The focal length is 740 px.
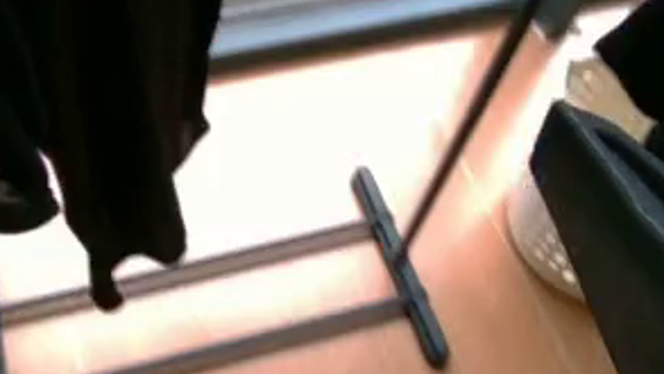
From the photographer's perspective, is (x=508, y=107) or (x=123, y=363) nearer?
(x=123, y=363)

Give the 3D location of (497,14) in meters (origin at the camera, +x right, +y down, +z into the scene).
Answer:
(0.372, -0.398, 1.772)

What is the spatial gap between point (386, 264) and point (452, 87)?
0.463m

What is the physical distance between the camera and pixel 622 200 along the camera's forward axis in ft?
0.615

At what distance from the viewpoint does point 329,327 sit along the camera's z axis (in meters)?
1.342

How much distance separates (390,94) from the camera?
1.626 metres

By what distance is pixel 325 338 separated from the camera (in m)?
1.335

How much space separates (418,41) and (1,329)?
3.543ft

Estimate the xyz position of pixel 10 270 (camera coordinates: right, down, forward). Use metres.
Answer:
(-0.594, 0.157, 1.295)

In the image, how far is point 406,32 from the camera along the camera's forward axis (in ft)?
5.592

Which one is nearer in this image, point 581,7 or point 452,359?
point 452,359

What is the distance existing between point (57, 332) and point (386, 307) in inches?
23.22

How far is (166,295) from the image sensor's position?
1317mm

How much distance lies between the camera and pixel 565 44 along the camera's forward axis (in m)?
1.780

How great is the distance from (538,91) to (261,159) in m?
0.645

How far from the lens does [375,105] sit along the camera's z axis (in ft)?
5.251

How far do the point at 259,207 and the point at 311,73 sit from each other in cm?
35.3

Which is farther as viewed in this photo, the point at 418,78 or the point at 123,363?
the point at 418,78

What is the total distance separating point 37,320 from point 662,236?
1262 millimetres

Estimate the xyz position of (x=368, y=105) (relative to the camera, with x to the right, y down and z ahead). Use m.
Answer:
(0.070, -0.173, 1.597)

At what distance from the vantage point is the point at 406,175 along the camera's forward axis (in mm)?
1526
